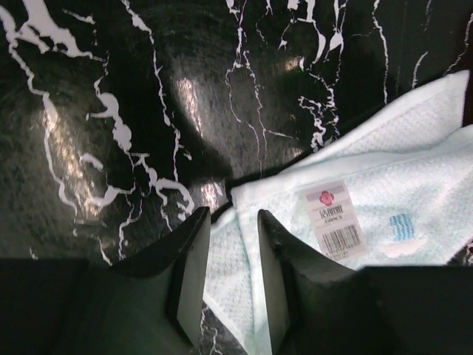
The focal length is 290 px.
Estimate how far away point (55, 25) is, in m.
0.117
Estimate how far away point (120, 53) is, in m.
0.129
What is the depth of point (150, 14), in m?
0.127
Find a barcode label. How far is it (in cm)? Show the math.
Pixel: (344, 239)
Edges: (338, 229), (345, 251)
Apparent size = sqrt((345 - 338)**2 + (251 - 229)**2) = 23 px
Real size ~ 1.6 cm
Depth = focal length * real size / apparent size = 290 * 1.6 / 23 = 20.2 cm
